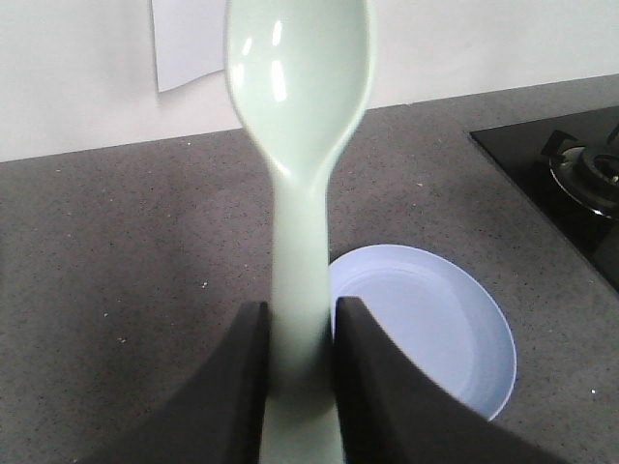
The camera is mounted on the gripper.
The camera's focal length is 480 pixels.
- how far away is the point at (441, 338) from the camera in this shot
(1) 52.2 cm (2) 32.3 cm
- 1
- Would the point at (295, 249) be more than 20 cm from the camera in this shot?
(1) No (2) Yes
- 1
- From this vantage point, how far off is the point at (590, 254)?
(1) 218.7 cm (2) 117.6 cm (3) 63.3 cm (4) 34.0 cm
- 3
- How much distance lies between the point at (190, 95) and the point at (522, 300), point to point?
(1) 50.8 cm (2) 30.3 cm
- 1
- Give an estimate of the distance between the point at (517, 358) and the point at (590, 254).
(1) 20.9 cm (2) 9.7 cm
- 1
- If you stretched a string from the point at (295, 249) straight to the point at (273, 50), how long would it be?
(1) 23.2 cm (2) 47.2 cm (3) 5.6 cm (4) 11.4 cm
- 3
